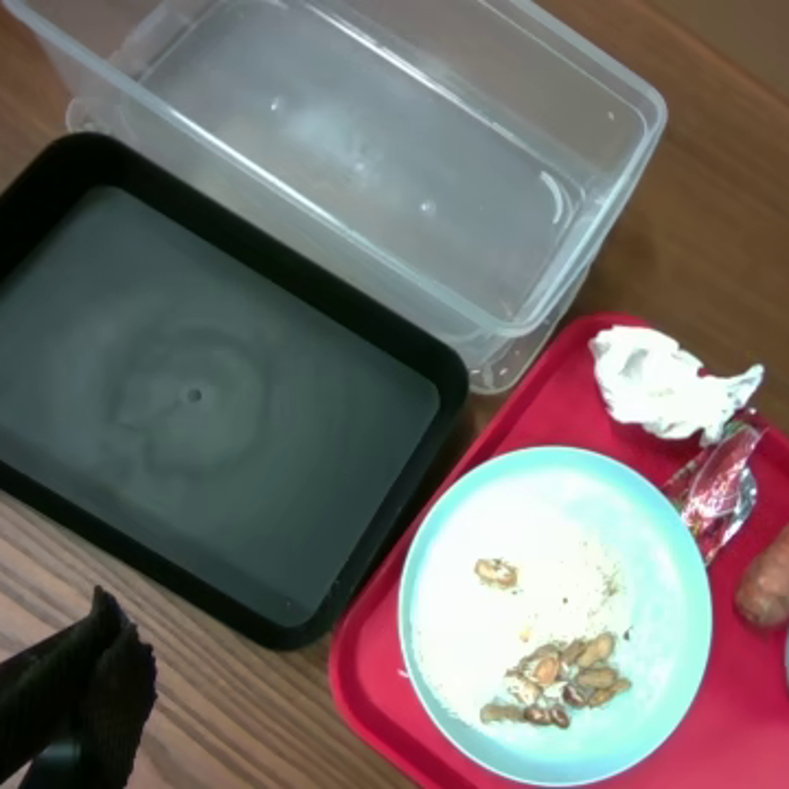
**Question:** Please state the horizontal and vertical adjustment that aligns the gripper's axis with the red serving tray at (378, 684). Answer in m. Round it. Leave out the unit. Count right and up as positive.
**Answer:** (-0.06, -0.24)

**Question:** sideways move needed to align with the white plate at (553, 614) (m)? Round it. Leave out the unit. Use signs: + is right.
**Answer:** +0.04

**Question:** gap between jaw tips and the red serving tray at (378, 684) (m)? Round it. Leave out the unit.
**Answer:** 0.32

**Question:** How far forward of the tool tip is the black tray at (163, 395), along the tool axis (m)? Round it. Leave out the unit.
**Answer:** 0.29

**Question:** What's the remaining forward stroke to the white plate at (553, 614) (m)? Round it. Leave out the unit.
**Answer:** 0.24

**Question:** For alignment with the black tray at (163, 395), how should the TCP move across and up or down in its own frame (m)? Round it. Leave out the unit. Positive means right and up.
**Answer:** (-0.19, -0.11)

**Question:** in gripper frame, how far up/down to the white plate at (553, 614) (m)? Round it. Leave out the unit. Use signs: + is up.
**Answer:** -0.22

